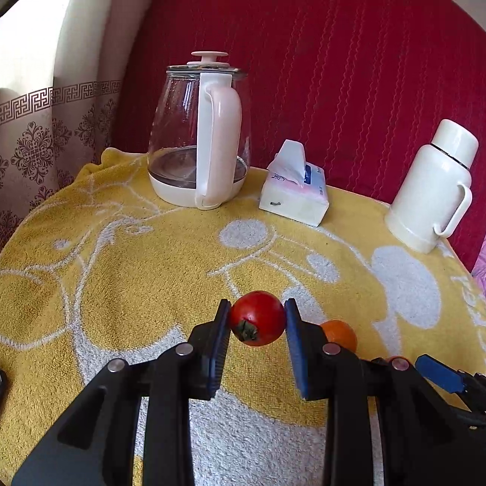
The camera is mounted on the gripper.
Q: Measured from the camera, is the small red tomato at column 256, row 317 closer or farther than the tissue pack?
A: Closer
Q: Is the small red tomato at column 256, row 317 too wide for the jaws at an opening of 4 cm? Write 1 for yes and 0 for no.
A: 0
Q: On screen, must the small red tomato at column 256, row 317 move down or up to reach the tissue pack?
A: Up
